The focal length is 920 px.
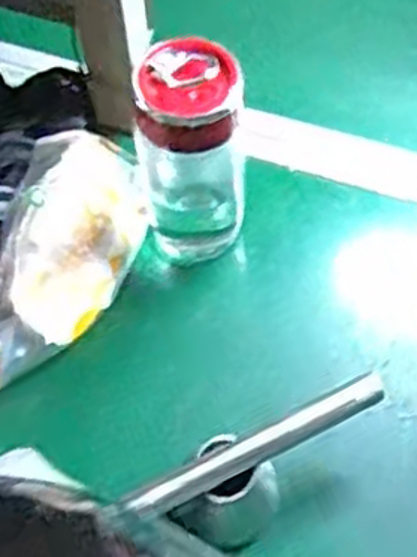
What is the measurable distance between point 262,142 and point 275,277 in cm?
10.0

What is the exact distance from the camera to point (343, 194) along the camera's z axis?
71.2 centimetres

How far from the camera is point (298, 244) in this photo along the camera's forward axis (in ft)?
2.23

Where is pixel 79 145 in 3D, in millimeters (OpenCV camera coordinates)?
(-91, -95, 658)

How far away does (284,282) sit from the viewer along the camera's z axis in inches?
26.47

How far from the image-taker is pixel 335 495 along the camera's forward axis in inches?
23.80

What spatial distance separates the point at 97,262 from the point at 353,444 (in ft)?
0.68

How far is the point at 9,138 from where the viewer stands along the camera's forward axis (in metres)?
0.66

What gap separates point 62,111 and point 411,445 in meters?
0.36

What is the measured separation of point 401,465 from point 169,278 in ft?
0.67

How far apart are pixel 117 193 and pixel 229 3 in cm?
26.1

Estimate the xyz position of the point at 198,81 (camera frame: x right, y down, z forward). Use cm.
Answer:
(-0.7, -11.4, 52.6)

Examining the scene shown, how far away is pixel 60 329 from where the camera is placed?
60.6cm

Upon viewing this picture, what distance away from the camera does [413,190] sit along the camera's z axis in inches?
29.09

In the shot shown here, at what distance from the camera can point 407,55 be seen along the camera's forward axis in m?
0.78

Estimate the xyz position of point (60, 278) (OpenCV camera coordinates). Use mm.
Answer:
(-95, -1, 615)

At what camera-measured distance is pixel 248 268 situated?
67.1 centimetres
